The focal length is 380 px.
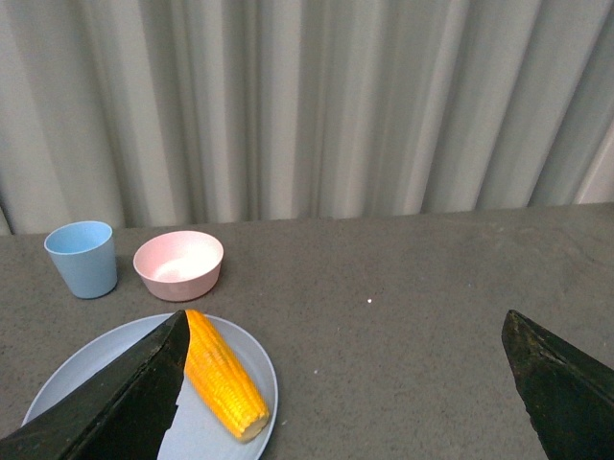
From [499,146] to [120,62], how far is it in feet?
2.228

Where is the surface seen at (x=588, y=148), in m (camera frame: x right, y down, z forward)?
(0.560, -0.173, 0.754)

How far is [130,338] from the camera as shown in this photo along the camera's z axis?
0.430m

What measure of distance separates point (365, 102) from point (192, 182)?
1.085 ft

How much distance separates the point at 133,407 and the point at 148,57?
0.571m

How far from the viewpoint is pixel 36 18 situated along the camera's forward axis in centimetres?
47.8

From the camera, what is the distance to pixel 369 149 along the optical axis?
692mm

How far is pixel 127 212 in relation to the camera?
67.6 cm

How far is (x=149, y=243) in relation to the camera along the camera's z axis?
0.551 meters

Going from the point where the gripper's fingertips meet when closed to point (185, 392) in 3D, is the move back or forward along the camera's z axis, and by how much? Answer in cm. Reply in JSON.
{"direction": "forward", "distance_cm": 28.8}

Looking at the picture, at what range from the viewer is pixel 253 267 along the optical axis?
59.1cm

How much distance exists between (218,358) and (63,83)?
1.454 ft

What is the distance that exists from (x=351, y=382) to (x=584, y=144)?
27.52 inches

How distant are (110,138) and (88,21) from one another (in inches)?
6.50

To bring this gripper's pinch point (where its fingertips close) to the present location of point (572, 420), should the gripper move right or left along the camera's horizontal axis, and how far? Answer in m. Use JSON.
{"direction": "right", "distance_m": 0.046}

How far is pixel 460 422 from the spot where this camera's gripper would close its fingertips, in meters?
0.362

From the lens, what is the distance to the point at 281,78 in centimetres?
59.9

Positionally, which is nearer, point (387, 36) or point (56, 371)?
point (56, 371)

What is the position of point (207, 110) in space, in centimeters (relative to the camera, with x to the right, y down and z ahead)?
(-16.0, -19.9, 61.2)

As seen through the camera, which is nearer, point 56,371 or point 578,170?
point 56,371

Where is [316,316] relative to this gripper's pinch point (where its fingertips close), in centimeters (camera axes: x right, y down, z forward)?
(0.3, 8.5, 40.3)

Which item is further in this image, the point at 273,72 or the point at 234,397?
the point at 273,72

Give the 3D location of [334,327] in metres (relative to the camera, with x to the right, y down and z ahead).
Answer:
(0.034, 0.119, 0.490)

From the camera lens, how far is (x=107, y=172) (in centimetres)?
61.8

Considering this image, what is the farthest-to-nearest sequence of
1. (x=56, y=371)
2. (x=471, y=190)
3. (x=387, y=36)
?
(x=471, y=190) → (x=387, y=36) → (x=56, y=371)

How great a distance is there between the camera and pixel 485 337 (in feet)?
1.606

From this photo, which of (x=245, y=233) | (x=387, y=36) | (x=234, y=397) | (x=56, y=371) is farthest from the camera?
(x=245, y=233)
